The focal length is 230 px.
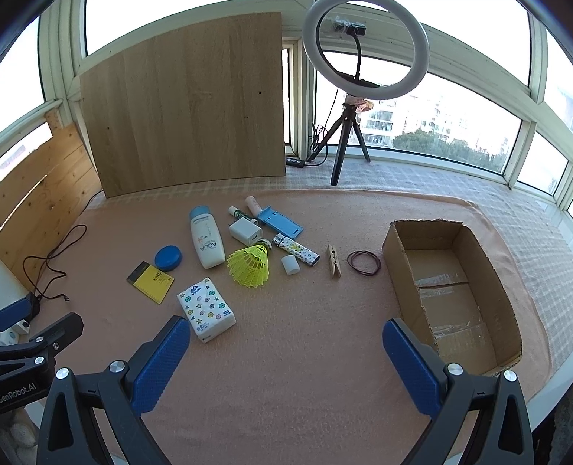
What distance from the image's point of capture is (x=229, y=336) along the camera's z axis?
0.265 m

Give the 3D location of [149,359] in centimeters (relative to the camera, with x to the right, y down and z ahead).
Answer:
(-5.1, 4.6, 6.4)

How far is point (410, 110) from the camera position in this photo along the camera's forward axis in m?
0.554

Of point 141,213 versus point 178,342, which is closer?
point 178,342

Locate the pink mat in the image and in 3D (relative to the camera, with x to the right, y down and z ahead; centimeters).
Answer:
(321, 366), at (4.2, 15.7, 23.5)

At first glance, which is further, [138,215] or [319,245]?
[138,215]

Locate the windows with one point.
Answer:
(451, 117)

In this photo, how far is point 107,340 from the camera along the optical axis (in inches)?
9.55

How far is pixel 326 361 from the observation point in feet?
0.786

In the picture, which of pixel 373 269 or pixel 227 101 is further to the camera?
pixel 227 101

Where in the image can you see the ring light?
[366, 47]

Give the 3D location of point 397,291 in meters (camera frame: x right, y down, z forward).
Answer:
(0.161, 0.082, 0.298)

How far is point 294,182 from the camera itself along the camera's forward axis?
52.5cm

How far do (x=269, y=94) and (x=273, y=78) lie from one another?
0.132 feet

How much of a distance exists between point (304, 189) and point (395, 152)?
37.3 centimetres

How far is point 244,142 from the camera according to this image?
494 millimetres

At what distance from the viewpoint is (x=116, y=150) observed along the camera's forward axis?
1.522 ft

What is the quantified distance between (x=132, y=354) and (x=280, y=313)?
226 millimetres

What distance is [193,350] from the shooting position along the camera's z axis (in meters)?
0.249

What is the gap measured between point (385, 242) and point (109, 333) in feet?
1.525
